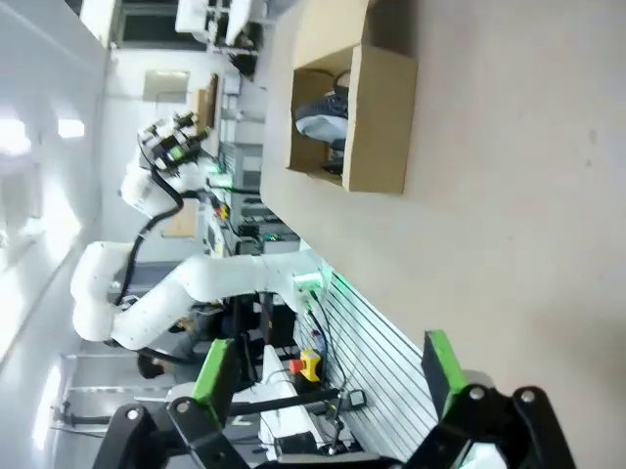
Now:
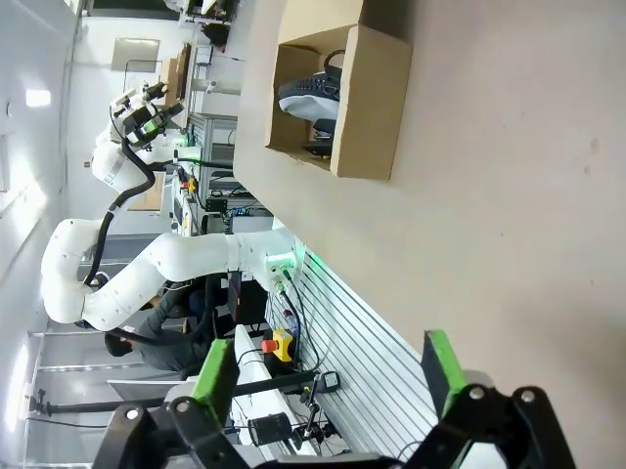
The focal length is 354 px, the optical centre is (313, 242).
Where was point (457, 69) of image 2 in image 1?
[457, 79]
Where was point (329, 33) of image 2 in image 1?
[338, 55]
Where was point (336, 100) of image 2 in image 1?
[345, 117]
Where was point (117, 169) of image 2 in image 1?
[147, 195]
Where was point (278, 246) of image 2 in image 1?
[304, 267]
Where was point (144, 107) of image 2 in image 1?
[172, 136]
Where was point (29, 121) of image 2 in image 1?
[62, 150]
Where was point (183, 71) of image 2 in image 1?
[211, 101]
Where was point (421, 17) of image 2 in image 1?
[422, 32]
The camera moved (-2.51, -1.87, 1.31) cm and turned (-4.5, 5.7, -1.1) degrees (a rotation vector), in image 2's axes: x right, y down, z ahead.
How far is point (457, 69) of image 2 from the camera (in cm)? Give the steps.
Same point in image 1: (457, 79)
Lens distortion: too large to triangulate
Estimated depth ≈ 33.1 cm
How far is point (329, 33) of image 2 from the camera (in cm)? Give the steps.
Same point in image 1: (338, 55)
Lens distortion: too large to triangulate
Estimated depth ≈ 41.2 cm
